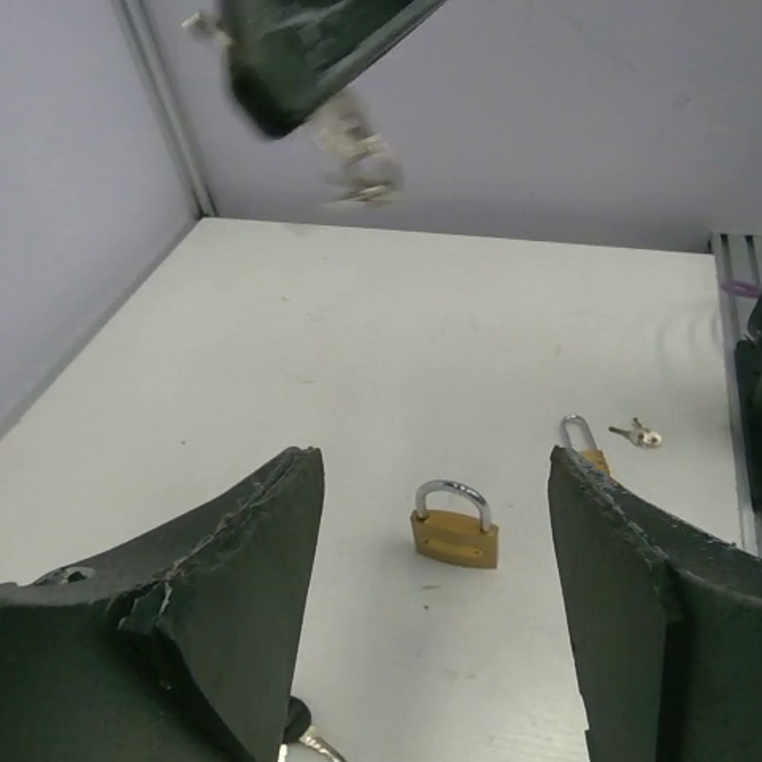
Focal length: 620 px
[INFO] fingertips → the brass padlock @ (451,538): 333 mm.
